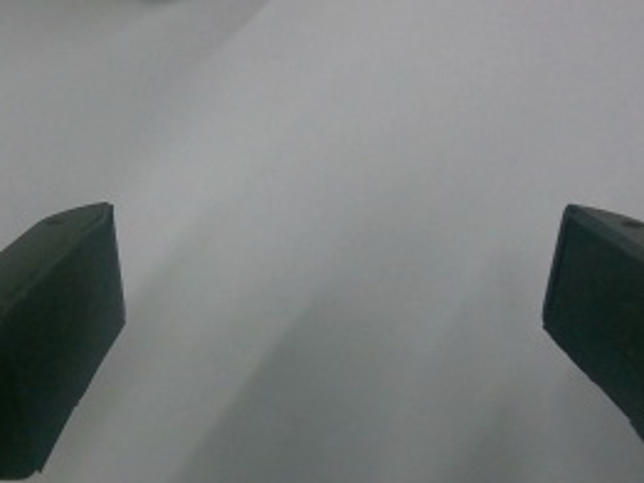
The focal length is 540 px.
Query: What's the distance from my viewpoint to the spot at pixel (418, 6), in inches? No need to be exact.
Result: 7 in
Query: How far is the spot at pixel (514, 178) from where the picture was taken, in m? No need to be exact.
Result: 0.14 m
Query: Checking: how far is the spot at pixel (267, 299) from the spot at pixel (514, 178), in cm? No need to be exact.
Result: 7 cm
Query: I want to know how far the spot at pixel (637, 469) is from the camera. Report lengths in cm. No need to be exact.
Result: 10 cm
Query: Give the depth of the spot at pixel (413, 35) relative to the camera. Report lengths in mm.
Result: 174 mm
